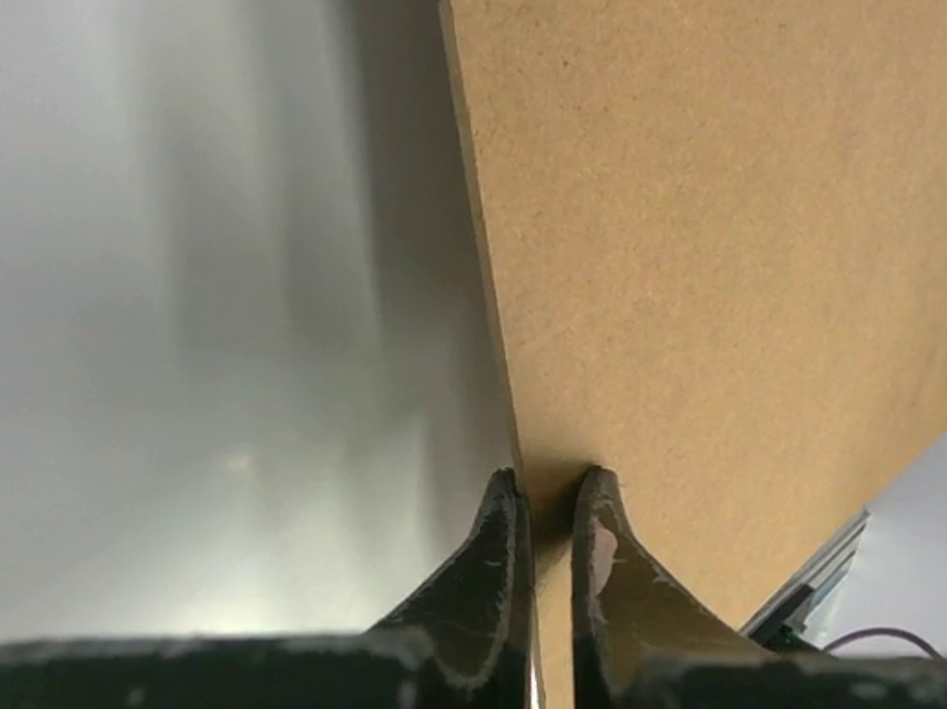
how much further forward from the fingertips to the brown board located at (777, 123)
Report lengths in m. Leave out the unit.
Answer:
0.066
Quick one: is the brown board leftward of the tool tip?
Answer:
no
